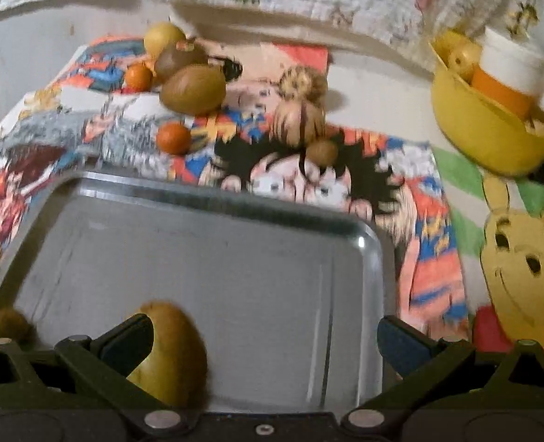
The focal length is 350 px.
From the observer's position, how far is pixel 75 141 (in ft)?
1.07

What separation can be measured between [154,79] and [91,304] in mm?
295

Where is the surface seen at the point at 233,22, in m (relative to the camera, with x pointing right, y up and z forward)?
(-0.050, 0.270, 0.416)

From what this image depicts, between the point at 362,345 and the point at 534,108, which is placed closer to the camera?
the point at 362,345

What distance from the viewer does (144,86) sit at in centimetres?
38.4

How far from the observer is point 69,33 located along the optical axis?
1.510 feet

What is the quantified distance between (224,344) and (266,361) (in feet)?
0.10

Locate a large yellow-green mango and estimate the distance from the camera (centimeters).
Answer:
(173, 361), 16.7 centimeters

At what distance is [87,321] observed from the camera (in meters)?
0.22

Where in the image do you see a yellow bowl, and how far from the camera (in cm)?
(489, 134), 30.7 cm

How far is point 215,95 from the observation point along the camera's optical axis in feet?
1.13

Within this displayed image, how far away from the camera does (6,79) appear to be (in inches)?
21.36

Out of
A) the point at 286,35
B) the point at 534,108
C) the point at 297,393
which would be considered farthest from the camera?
the point at 286,35

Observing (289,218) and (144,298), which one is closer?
(144,298)

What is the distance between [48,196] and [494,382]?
0.33 m

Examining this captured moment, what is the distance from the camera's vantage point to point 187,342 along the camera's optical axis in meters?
0.18

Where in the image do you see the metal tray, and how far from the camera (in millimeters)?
(368,268), 265 millimeters

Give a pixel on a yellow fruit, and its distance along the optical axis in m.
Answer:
(165, 38), 0.399 m

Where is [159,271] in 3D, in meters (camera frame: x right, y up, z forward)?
(-0.085, -0.038, 0.249)

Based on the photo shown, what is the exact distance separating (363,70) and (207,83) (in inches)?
9.64

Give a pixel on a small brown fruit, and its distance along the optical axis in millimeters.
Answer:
[9, 324], 185 millimeters

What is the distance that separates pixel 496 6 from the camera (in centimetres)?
32.0
